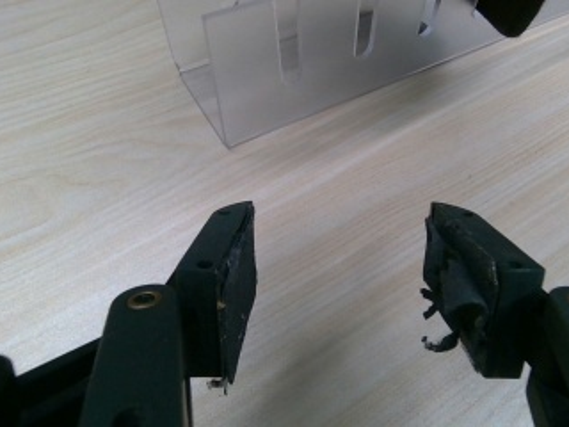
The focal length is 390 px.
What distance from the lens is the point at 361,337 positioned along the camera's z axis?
0.456 feet

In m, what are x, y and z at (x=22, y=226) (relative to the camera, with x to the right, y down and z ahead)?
(-0.108, 0.006, 0.165)

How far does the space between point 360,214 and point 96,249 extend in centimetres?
11.0

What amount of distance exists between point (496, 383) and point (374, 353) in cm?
4.3

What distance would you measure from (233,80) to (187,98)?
0.062 m

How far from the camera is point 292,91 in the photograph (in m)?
0.176

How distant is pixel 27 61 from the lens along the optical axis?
22.2cm

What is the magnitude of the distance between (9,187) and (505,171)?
0.751 ft

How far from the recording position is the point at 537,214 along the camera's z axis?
0.547ft

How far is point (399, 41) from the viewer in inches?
7.37

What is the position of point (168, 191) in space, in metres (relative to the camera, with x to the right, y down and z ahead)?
(-0.052, -0.010, 0.175)

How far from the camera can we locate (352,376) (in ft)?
0.432

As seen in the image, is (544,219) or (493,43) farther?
(493,43)

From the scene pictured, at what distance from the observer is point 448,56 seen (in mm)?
221

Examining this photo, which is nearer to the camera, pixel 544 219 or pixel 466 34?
pixel 544 219

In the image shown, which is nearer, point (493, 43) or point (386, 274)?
point (386, 274)

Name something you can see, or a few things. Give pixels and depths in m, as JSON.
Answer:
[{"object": "stand", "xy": [324, 63], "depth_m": 0.172}]

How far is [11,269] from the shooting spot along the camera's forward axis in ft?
0.509
